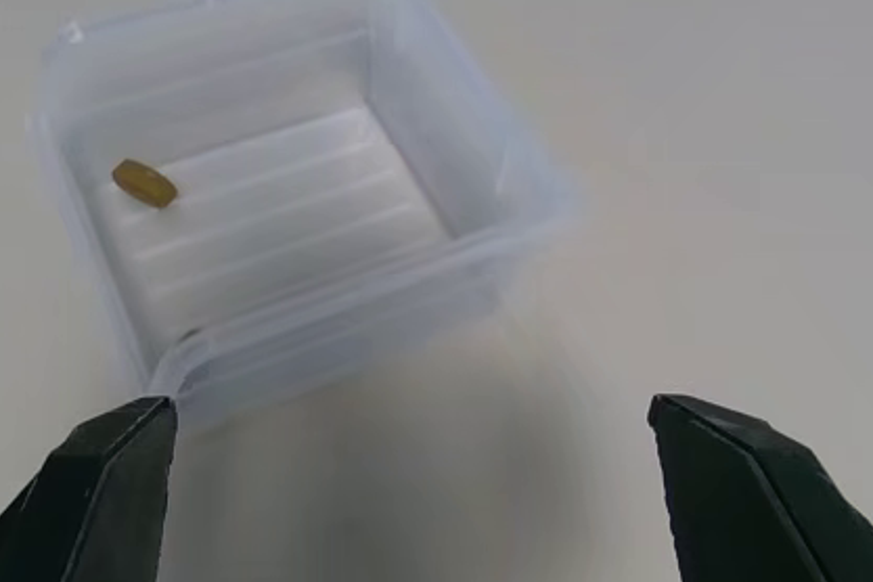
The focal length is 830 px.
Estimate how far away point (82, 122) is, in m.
0.239
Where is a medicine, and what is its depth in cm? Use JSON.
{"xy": [147, 185], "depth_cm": 22.7}
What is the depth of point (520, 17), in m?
0.280
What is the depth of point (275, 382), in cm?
21.0
